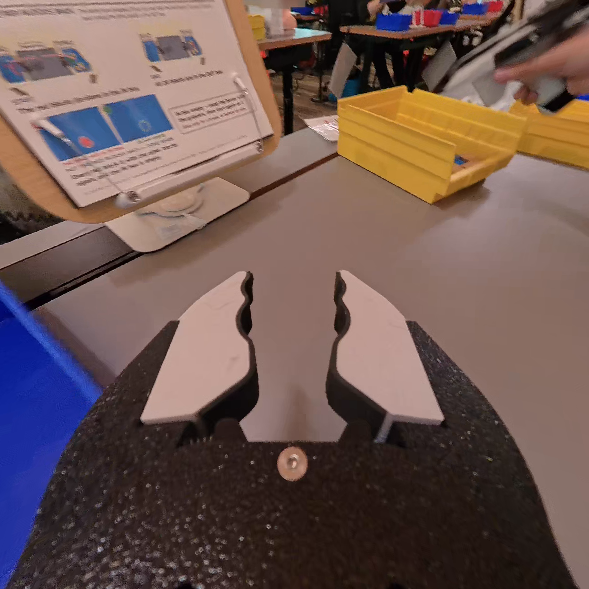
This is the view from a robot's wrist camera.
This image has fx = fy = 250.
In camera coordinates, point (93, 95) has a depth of 252mm.
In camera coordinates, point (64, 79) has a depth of 237mm.
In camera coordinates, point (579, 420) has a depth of 230mm.
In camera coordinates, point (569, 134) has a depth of 676mm.
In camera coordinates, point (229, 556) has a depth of 38mm.
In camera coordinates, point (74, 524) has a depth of 44mm.
